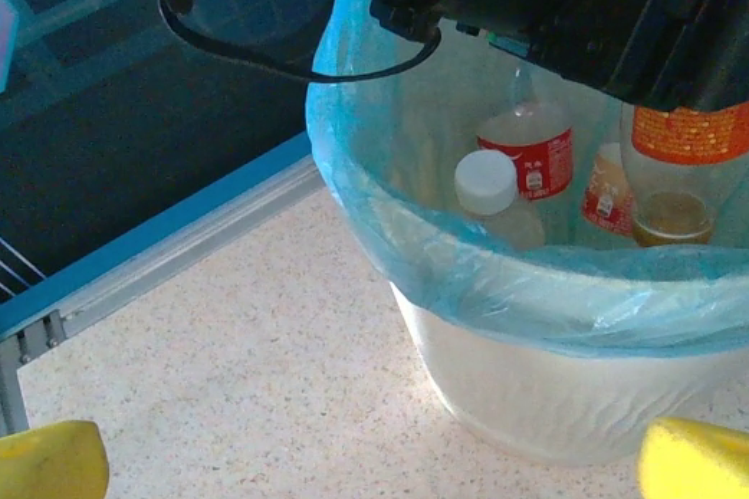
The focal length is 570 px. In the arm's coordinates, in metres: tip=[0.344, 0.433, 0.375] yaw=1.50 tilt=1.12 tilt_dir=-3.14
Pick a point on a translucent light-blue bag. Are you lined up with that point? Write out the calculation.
Translucent light-blue bag: at (532, 307)
Spot straight below the gripper: below the picture
Offset right in the picture ~ 0.044 m
Offset up in the picture ~ 0.065 m
Picture right, in the arm's axes = (cos(yaw), sin(yaw)) = (cos(1.50), sin(1.50)) = (0.071, 0.997)
Picture up, in the arm's axes = (-sin(yaw), cos(yaw)) = (-0.997, 0.071)
Move = offset right * picture right + offset up * picture up = 0.044 * (0.071, 0.997) + 0.065 * (-0.997, 0.071) = (-0.062, 0.048) m
New position = tip + move = (0.344, 0.433) + (-0.062, 0.048) = (0.282, 0.481) m
Length of the move = sqrt((-0.062)**2 + 0.048**2) = 0.078 m
Lined up (within 0.02 m)? 0.078 >= 0.02, so no
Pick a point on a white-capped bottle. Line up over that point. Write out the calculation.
White-capped bottle: at (488, 183)
Spot straight below the gripper: below the picture
Offset right in the picture ~ 0.044 m
Offset up in the picture ~ 0.170 m
Picture right, in the arm's axes = (cos(yaw), sin(yaw)) = (cos(1.50), sin(1.50)) = (0.071, 0.997)
Picture up, in the arm's axes = (-sin(yaw), cos(yaw)) = (-0.997, 0.071)
Move = offset right * picture right + offset up * picture up = 0.044 * (0.071, 0.997) + 0.170 * (-0.997, 0.071) = (-0.166, 0.056) m
New position = tip + move = (0.344, 0.433) + (-0.166, 0.056) = (0.178, 0.489) m
Length of the move = sqrt((-0.166)**2 + 0.056**2) = 0.175 m
Lined up already (within 0.02 m)? 0.175 >= 0.02, so no
